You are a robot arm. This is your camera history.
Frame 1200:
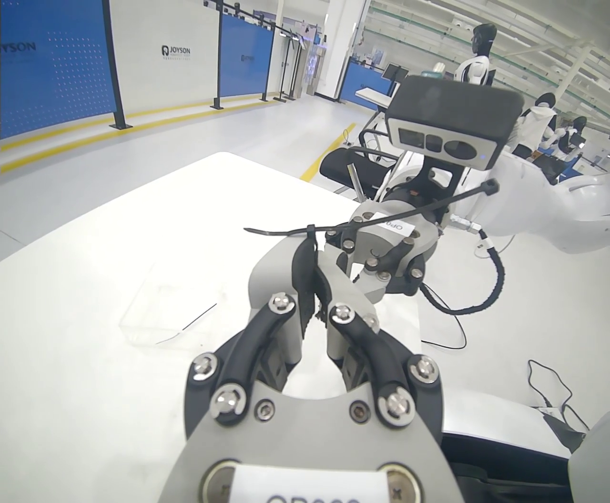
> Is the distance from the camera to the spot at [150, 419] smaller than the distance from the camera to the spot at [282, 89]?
Yes
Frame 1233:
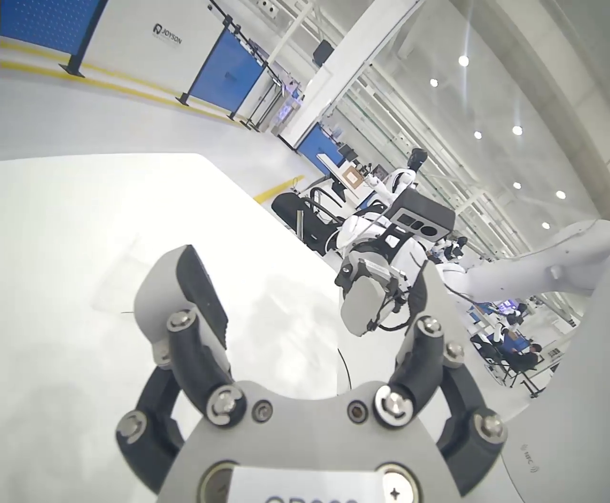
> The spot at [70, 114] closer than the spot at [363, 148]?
Yes
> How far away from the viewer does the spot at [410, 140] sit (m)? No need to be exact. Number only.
5.2
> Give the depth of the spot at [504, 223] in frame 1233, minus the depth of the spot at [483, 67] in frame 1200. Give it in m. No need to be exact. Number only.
3.3
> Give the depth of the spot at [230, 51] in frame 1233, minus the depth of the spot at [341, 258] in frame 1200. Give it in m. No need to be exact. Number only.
2.5
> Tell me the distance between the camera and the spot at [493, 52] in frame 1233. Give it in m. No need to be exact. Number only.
2.9
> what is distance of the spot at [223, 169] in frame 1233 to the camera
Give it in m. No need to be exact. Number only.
2.3
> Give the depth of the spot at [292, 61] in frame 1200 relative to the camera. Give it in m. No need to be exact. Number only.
3.9
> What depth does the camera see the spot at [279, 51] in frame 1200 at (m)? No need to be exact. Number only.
3.5
